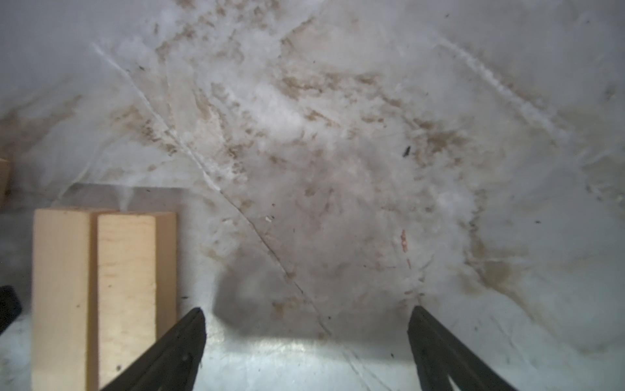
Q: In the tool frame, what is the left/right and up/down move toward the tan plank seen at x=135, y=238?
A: 69 mm left and 32 mm up
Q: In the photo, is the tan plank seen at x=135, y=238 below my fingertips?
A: No
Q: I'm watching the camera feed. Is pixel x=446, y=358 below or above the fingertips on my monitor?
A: Below
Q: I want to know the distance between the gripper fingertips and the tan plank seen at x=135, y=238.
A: Approx. 77 mm
